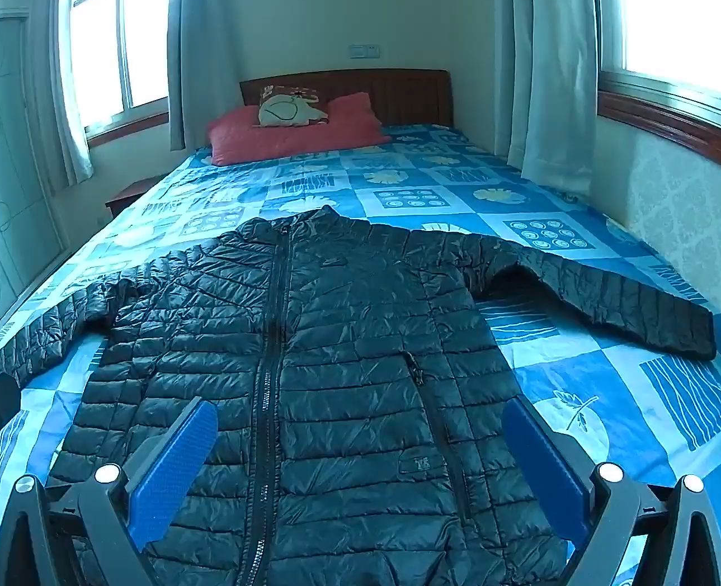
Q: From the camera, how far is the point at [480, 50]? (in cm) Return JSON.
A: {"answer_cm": 120.0}
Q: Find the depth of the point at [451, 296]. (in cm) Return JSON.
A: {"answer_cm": 44.9}
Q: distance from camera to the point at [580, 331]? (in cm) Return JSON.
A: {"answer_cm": 38.8}
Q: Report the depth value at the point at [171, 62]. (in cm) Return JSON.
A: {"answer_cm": 135.9}
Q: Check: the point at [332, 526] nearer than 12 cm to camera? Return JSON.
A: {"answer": false}
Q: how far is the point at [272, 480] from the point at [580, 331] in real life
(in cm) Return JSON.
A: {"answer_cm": 40.5}
